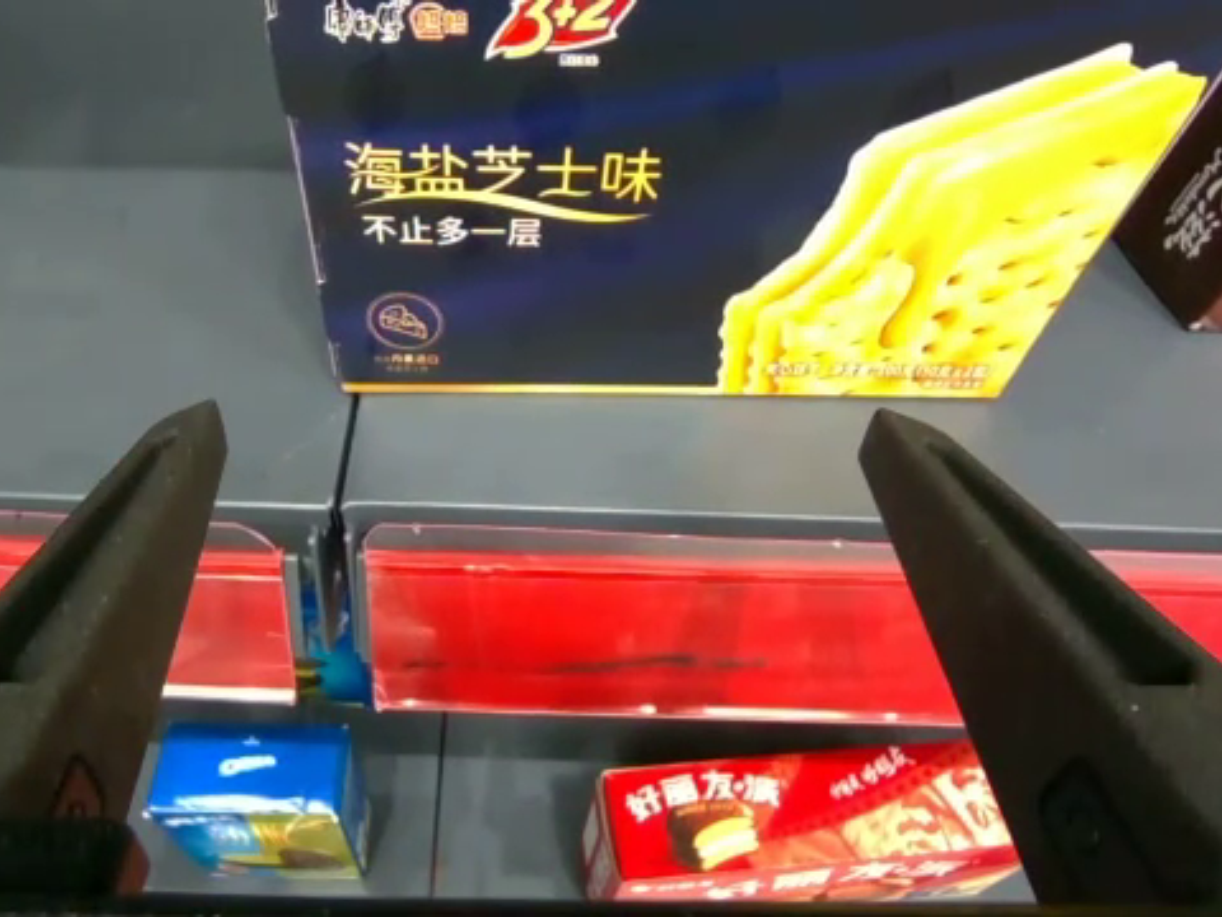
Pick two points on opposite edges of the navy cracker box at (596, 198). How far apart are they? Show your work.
Actual size ≈ 16.1 cm
Edges: (306, 198), (1129, 198)
Size in the image = 1129 - 306 = 823 px
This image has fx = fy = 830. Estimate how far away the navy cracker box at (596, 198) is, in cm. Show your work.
Depth = focal length · actual size / size in the image = 830 · 16.1 / 823 = 16.2 cm
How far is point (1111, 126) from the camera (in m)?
0.15
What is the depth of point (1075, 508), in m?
0.19
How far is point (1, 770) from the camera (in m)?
0.07
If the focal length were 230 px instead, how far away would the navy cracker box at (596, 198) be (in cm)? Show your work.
Depth = focal length · actual size / size in the image = 230 · 16.1 / 823 = 4.5 cm
